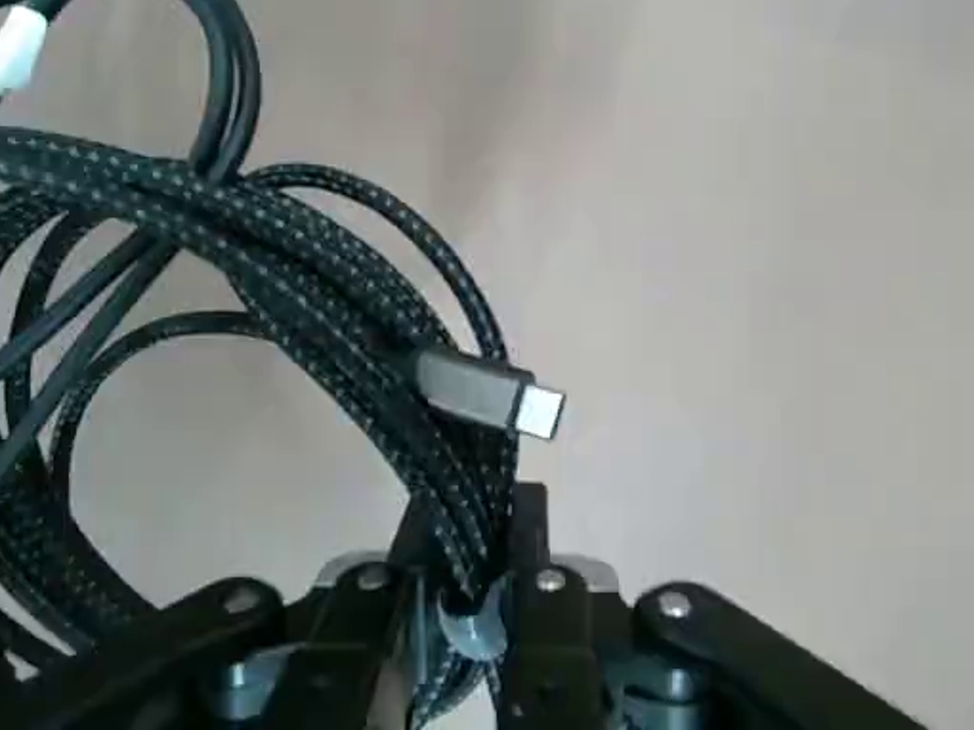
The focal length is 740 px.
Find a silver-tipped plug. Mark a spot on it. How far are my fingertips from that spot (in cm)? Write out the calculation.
Where the fingertips would meet: pixel (483, 522), depth ~ 15.6 cm
Silver-tipped plug: pixel (491, 386), depth ~ 12.0 cm
Ahead = object depth - fingertip depth = 12.0 - 15.6 = -3.6 cm
Right of the fingertips ~ 0.3 cm
Down from the fingertips ~ -3.4 cm
Total distance = sqrt(ahead**2 + right**2 + down**2) = sqrt((-3.6)**2 + 0.3**2 + (-3.4)**2) = 5.0 cm
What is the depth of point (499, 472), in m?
0.13
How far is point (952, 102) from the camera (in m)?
0.30
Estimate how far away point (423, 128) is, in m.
0.30
